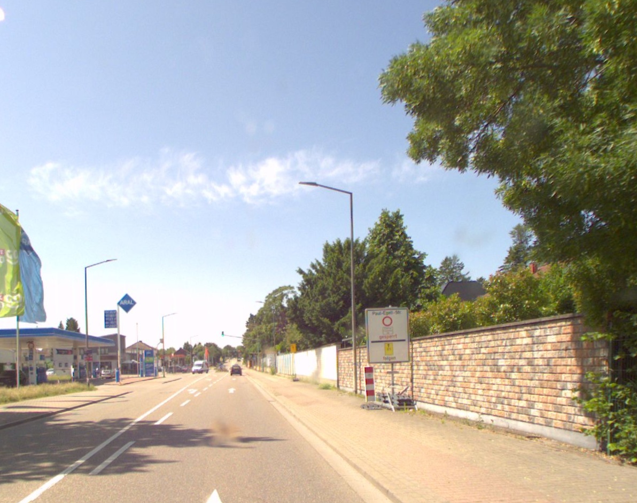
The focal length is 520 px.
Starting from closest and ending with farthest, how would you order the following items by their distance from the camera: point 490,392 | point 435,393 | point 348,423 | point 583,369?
point 583,369, point 490,392, point 348,423, point 435,393

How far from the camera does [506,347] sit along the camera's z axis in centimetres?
1066

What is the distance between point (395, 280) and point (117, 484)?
1038 inches

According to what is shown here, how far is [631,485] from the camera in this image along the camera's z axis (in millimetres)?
5814

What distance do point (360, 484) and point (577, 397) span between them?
3988 mm

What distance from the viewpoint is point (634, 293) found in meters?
7.33

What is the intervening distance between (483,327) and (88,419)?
10.8m

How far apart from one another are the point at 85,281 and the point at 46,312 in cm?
742

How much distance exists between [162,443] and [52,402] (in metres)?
15.5

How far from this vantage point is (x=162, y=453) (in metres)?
8.16

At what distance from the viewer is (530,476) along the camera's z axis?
6252 mm

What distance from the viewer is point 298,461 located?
7642 millimetres

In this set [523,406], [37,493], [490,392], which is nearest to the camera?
[37,493]

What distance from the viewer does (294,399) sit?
20362 millimetres

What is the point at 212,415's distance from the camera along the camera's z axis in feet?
47.8

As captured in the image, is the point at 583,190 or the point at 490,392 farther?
the point at 490,392

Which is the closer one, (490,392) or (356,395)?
(490,392)

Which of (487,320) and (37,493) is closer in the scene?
(37,493)

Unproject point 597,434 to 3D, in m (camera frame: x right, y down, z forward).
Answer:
(3.73, 2.51, 7.61)

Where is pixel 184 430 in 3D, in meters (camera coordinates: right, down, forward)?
(-3.08, 4.01, 11.15)

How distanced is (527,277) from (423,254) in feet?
79.1

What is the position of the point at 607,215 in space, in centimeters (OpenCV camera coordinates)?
(267, -25, 577)

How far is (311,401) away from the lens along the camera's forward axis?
19.1 m
